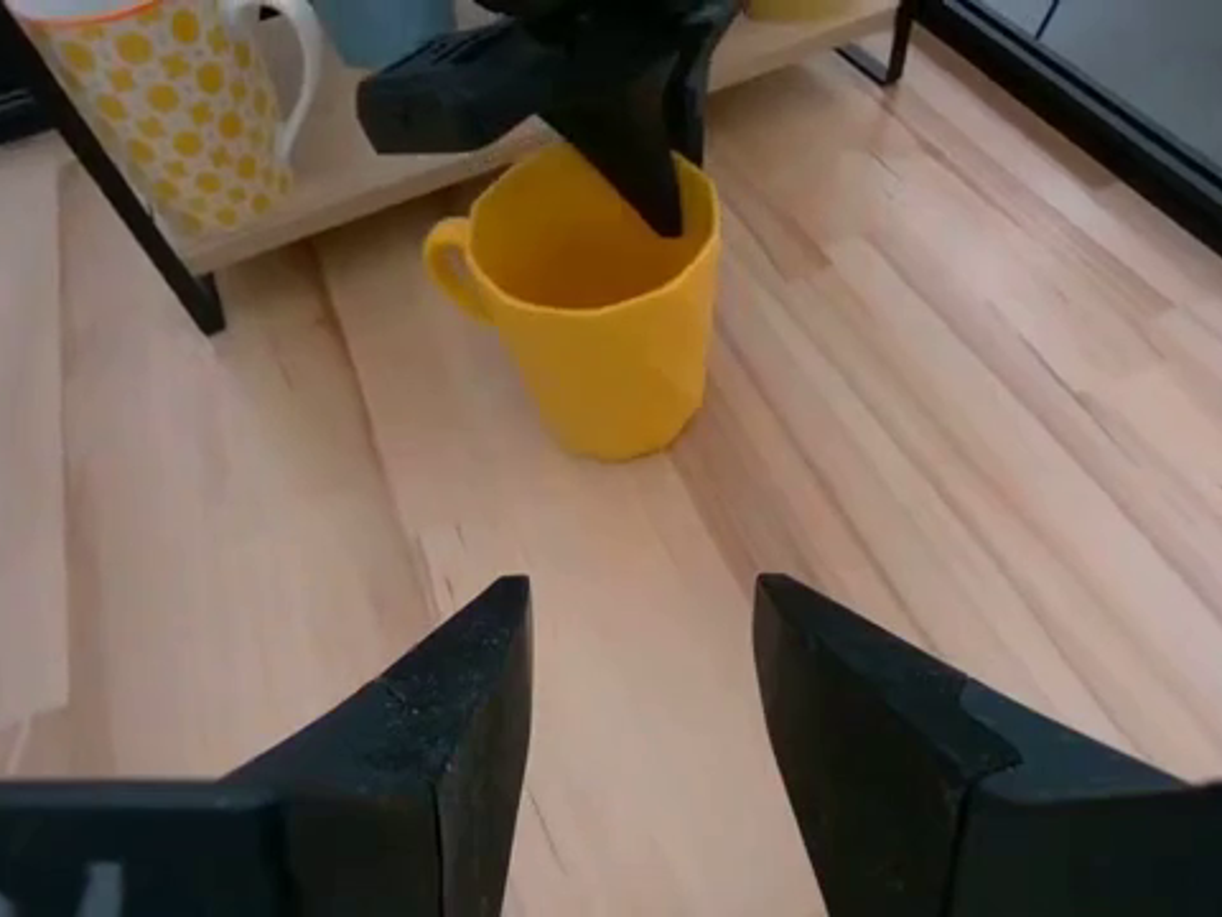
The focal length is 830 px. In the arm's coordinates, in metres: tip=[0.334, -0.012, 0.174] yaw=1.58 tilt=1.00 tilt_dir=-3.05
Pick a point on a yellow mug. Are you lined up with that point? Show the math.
Yellow mug: at (607, 368)
Where the gripper would land, going straight down: (680, 873)
Error right in the picture ≈ -0.014 m
Error up in the picture ≈ 0.147 m
Picture right, in the arm's axes = (cos(yaw), sin(yaw)) = (cos(1.58), sin(1.58)) = (-0.009, 1.000)
Picture up, in the arm's axes = (-sin(yaw), cos(yaw)) = (-1.000, -0.009)
Move = error right · picture right + error up · picture up = -0.014 · (-0.009, 1.000) + 0.147 · (-1.000, -0.009) = (-0.147, -0.015) m
Goal = tip + move = (0.334, -0.012) + (-0.147, -0.015) = (0.187, -0.027) m
Length of the move = √((-0.147)² + (-0.015)²) = 0.148 m
Lined up (within 0.02 m)? 0.148 ≥ 0.02, so no
